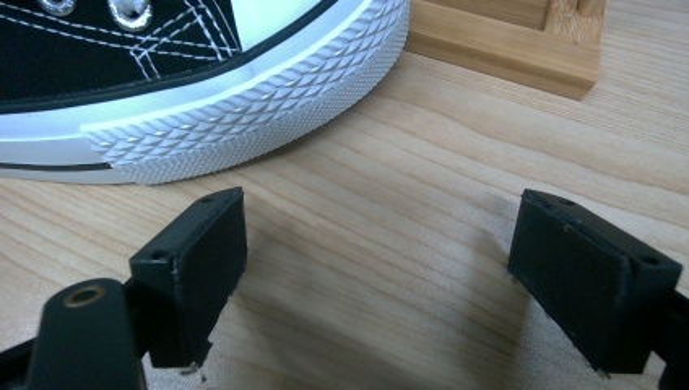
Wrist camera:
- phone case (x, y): not in view
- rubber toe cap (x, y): (242, 90)
